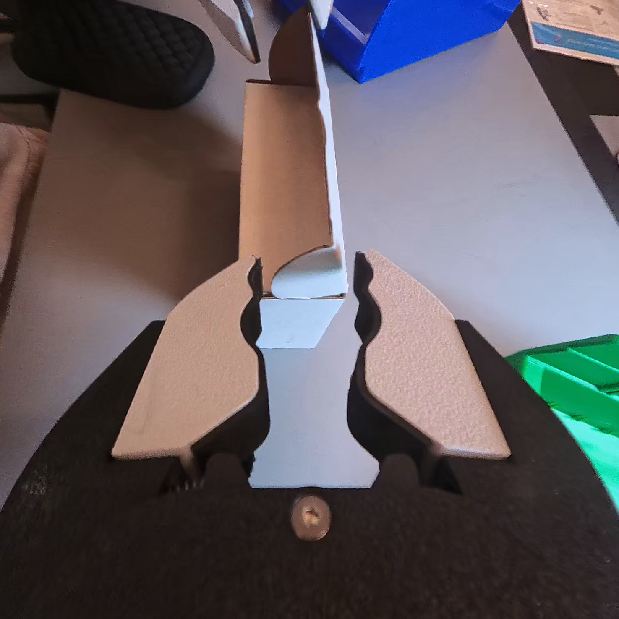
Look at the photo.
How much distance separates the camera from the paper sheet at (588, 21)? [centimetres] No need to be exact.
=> Approximately 48 cm.
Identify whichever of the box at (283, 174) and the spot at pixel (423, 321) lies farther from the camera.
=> The box at (283, 174).
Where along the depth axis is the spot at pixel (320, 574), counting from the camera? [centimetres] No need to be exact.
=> Approximately 5 cm.
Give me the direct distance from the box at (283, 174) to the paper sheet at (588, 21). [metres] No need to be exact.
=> Approximately 0.65 m.
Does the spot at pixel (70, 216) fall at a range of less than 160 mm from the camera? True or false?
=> False.
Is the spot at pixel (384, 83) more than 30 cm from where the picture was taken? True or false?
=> True.
